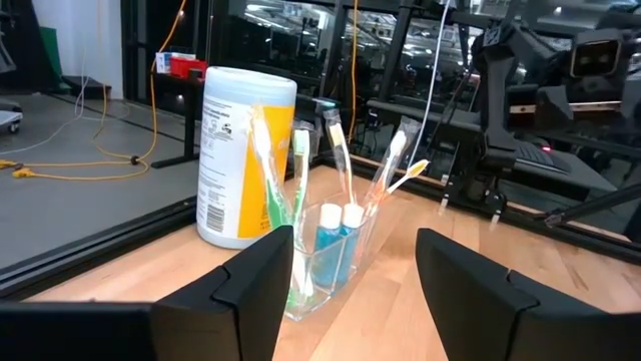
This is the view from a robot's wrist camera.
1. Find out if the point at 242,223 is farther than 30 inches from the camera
No
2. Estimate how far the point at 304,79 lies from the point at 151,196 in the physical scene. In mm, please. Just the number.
2129
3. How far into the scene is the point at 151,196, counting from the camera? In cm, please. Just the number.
233.3
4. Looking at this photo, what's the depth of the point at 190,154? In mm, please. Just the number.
3117
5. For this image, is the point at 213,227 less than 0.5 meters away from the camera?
Yes
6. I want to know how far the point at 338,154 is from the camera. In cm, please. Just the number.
46.1
